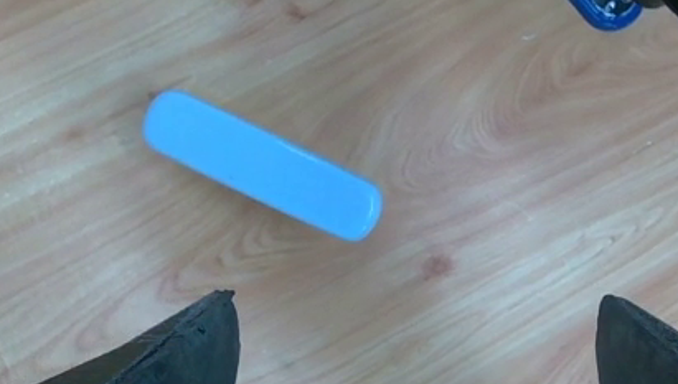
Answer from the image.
Query: Distance, the spot at pixel (541, 256) to the spot at pixel (319, 163) in cm? Round it. Number only.
Result: 14
Query: Say how far the spot at pixel (485, 208) is from the spot at pixel (119, 195). (in cm) Round it. Number only.
Result: 18
Query: From where this photo was taken, how far away is the spot at pixel (385, 218) in cm? Round it. Number only.
Result: 36
Query: What's the camera depth reading for the spot at pixel (541, 256) in cm? Round it. Number only.
Result: 37
Query: Need to know the nearer one: the spot at pixel (371, 122) or the spot at pixel (319, 163).
Result: spot at pixel (319, 163)
Query: What's the distance from my viewpoint to the spot at pixel (485, 208) in cm? Round it. Number only.
Result: 36
Query: Guess how far the spot at pixel (119, 195) is from the lens. (in cm) Round it. Number only.
Result: 34
